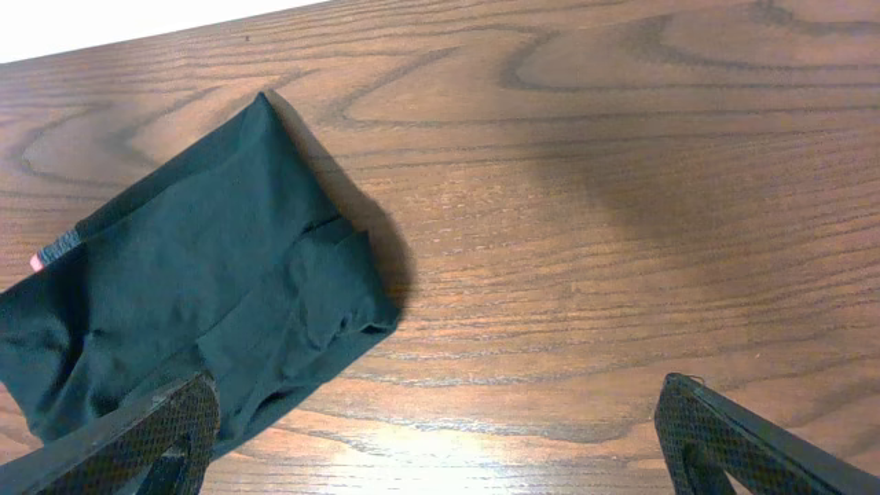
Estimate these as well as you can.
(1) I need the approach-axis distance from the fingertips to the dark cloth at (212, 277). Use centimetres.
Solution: Roughly 20.8 cm.
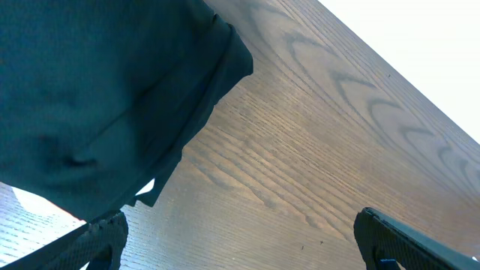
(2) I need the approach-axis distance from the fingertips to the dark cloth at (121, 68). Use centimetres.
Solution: Roughly 12.9 cm.
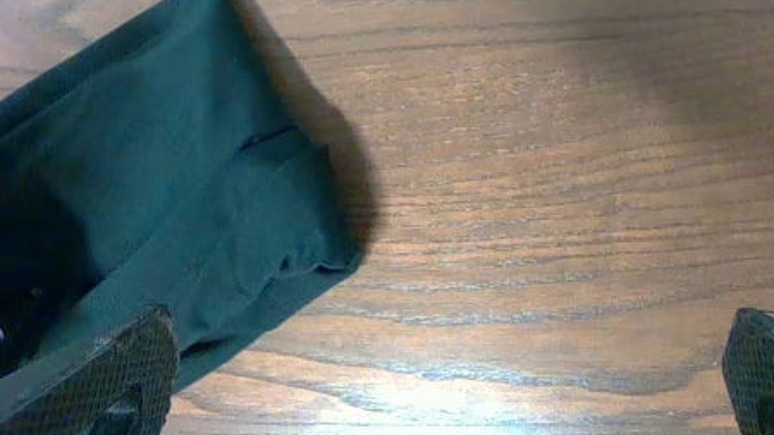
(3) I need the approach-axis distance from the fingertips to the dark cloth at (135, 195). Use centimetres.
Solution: Roughly 21.4 cm.
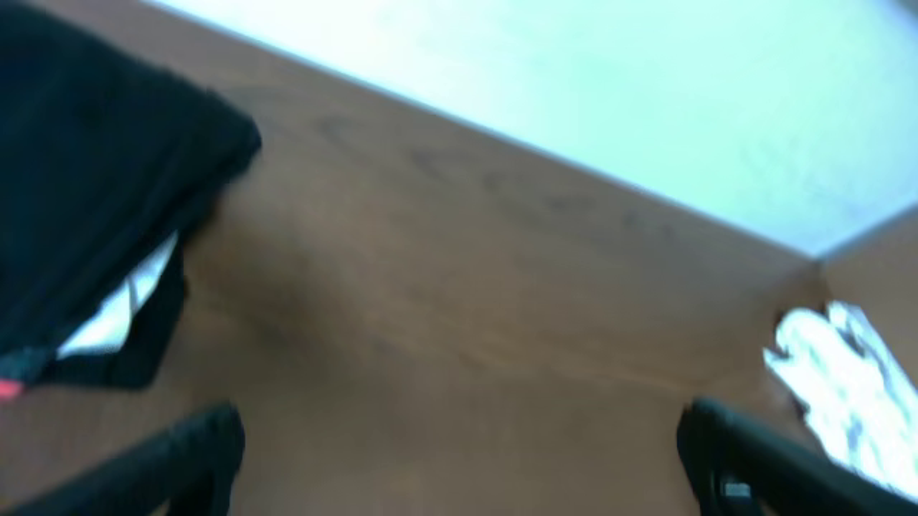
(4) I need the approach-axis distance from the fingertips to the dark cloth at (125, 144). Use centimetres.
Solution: Roughly 20.4 cm.
